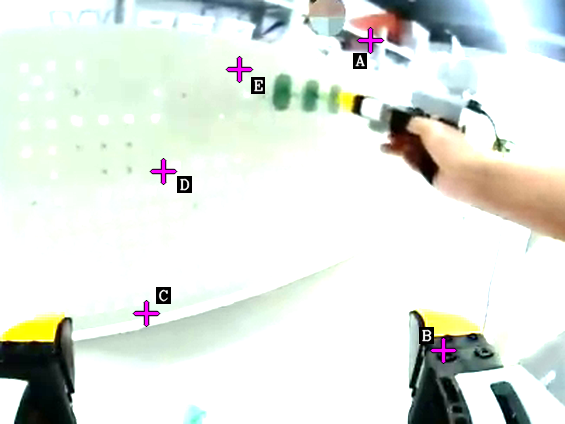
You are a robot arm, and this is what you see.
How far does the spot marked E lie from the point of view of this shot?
11.6 inches
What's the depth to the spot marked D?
11.5 inches
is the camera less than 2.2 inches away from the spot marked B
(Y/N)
N
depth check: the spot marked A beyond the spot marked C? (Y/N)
Y
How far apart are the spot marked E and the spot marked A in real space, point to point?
146.8 inches
